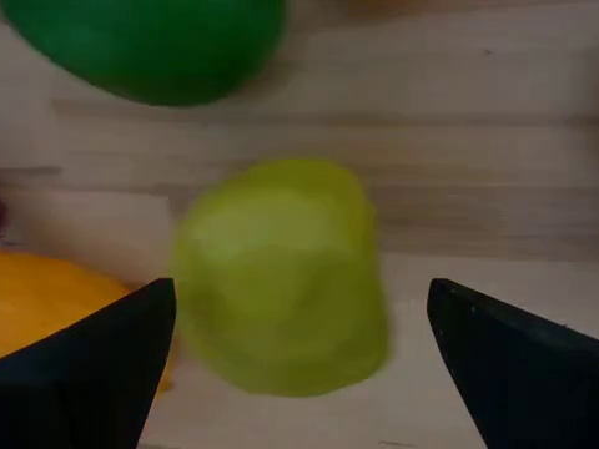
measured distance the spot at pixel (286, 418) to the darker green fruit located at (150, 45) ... 16.9cm
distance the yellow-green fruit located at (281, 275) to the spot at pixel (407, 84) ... 8.4cm
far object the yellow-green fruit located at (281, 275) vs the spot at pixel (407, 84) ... the spot at pixel (407, 84)
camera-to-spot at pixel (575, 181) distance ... 14.6cm
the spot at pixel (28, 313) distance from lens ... 14.1cm
